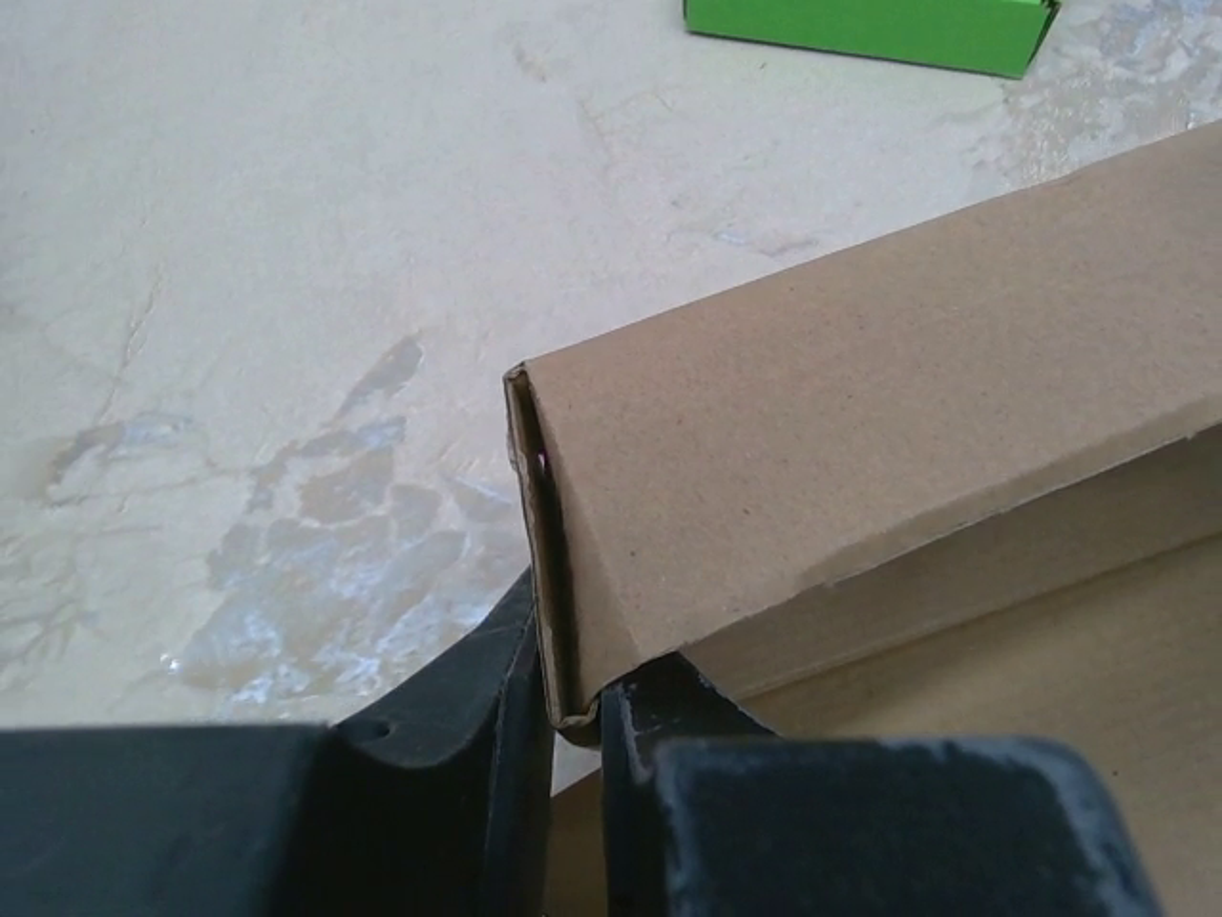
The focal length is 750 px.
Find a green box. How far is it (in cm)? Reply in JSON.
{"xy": [986, 37], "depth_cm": 25.4}
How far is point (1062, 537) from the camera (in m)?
0.158
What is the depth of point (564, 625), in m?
0.108
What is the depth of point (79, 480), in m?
0.223
